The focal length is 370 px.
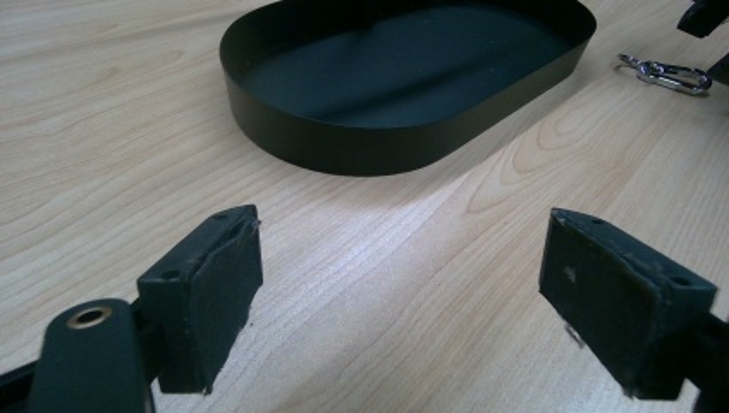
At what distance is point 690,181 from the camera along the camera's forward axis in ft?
0.684

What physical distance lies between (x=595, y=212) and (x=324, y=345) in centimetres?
14.8

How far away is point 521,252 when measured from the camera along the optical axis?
0.538 feet

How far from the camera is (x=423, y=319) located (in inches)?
5.48

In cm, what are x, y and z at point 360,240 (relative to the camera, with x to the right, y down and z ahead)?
(-0.1, 1.5, 16.2)

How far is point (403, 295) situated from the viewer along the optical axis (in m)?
0.146

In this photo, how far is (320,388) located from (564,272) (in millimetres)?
82

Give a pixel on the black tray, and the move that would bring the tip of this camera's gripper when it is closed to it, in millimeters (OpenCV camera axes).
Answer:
(404, 78), offset (18, -94, 144)

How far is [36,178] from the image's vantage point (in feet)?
0.558

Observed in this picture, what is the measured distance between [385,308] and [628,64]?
302mm

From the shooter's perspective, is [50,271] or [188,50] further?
[188,50]

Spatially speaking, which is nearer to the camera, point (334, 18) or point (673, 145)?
point (673, 145)

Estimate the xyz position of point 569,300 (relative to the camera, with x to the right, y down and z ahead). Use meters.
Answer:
(0.047, 0.022, 0.085)

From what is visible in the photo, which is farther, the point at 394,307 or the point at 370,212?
the point at 370,212

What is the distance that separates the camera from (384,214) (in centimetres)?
17.3

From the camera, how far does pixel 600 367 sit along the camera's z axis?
0.433ft

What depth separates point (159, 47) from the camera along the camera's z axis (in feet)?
0.849

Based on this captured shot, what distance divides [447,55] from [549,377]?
23.4 centimetres
